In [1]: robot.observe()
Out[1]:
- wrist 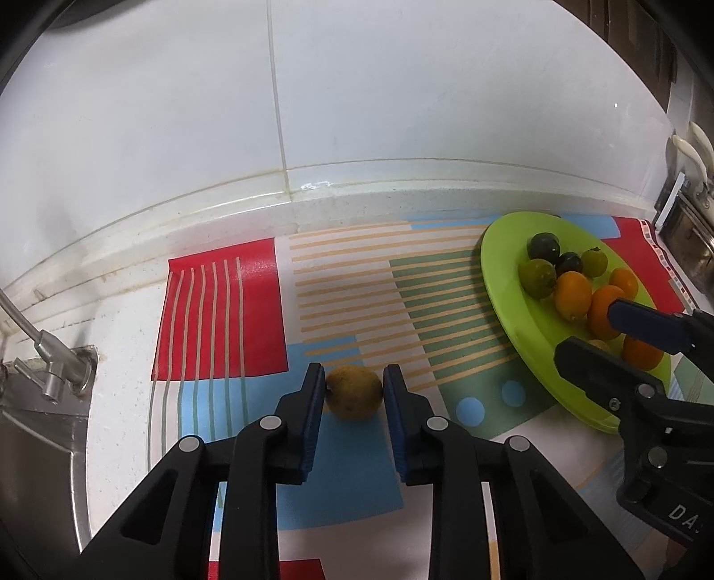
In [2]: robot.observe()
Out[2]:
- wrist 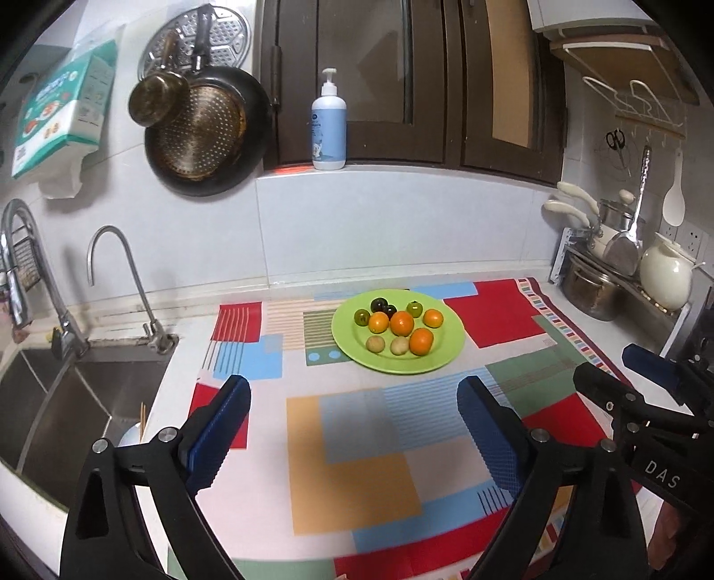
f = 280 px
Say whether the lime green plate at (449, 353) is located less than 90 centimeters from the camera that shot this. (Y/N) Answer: Y
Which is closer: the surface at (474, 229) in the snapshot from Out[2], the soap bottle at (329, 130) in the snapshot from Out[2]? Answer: soap bottle at (329, 130) in the snapshot from Out[2]
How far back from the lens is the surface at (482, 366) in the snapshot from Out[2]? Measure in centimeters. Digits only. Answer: 37.9
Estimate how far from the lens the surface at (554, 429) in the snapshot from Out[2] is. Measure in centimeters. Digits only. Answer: 26.6
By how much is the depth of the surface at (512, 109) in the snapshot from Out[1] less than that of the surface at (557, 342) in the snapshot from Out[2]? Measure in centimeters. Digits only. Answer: 25.9
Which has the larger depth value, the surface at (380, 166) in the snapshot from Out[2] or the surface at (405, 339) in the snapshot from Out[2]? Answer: surface at (380, 166) in the snapshot from Out[2]
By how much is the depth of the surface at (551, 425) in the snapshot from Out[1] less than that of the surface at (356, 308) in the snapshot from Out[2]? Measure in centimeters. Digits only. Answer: 37.1
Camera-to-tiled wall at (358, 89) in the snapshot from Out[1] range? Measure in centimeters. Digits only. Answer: 13.6
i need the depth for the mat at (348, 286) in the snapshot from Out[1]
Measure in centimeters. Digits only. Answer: 17.8
